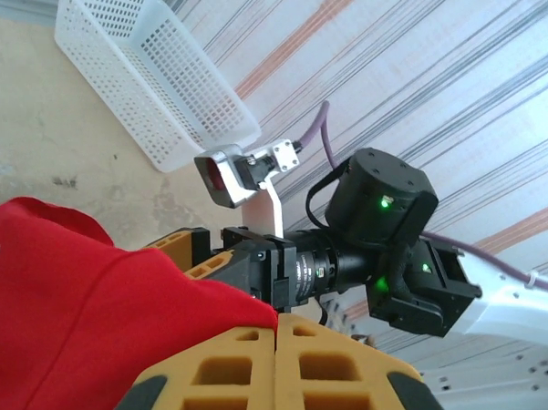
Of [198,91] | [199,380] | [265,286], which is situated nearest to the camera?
[199,380]

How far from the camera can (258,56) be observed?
2.291ft

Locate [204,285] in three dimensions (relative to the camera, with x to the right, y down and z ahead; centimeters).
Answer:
(-2.0, 2.3, 10.2)

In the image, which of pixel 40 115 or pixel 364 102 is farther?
pixel 364 102

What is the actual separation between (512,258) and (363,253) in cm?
50.6

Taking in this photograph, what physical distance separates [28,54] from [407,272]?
0.572 m

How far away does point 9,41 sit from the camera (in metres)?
0.483

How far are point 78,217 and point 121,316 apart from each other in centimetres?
33.9

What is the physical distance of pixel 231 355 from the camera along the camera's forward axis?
0.072 m

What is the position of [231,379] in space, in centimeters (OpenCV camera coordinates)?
(-0.9, 3.6, 7.4)

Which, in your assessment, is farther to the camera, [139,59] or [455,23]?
[139,59]

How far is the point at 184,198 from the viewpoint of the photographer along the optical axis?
59.1cm

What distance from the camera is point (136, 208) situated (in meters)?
0.497

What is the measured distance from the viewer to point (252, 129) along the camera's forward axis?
2.316 feet

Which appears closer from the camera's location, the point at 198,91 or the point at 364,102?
the point at 364,102

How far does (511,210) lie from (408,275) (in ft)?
1.502

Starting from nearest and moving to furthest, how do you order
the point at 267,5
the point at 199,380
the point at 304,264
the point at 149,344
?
the point at 199,380, the point at 149,344, the point at 304,264, the point at 267,5

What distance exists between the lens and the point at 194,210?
592 millimetres

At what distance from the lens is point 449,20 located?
580mm

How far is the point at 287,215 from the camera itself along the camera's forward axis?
77.4 cm

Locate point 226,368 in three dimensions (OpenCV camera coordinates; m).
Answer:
(-0.010, 0.034, 0.073)

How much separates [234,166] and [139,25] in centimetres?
60.6

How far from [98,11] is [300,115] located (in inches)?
15.70
